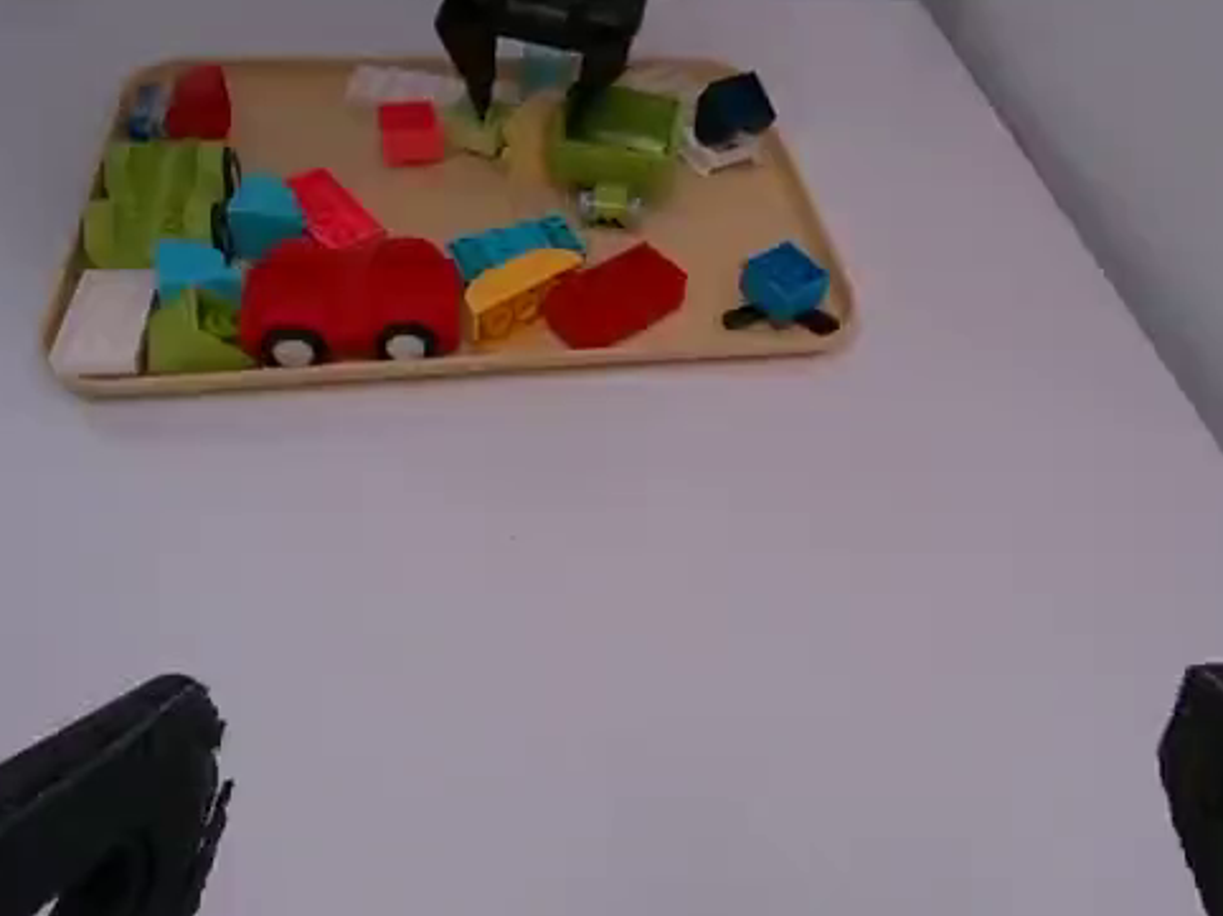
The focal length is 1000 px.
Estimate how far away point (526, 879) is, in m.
0.315
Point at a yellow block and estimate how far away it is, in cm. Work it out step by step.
Position in the image: (503, 298)
Edge pixels: (505, 262), (537, 317)
Span in the image = sqrt((537 - 505)^2 + (317 - 262)^2) = 64 px
True span ≈ 3.0 cm
Distance = focal length * true span / span in the image = 1000 * 3.0 / 64 = 46.9 cm
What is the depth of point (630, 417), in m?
0.455
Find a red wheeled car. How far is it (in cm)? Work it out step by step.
Position in the image: (386, 298)
Edge pixels: (242, 303), (460, 303)
Span in the image = 460 - 242 = 218 px
True span ≈ 9.3 cm
Distance = focal length * true span / span in the image = 1000 * 9.3 / 218 = 42.7 cm
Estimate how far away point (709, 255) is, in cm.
53.8
